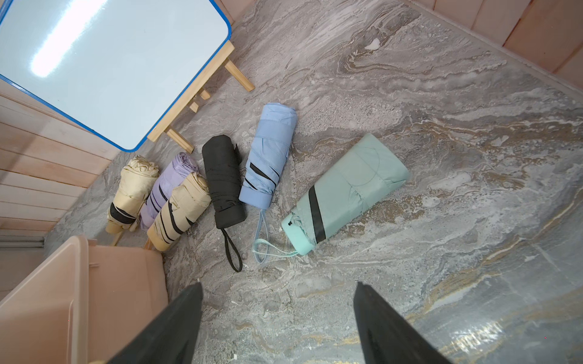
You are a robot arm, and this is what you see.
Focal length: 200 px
[request] How far laterally do the gripper fingers have to travel to be aligned with the mint umbrella at pixel (346, 192)? Tell me briefly.
[reply] Best guess: 0.079 metres to the right.
[request] Give the depth of the mint umbrella at pixel (346, 192) relative to the camera. Answer in a sentence.
[reply] That's 0.247 metres.
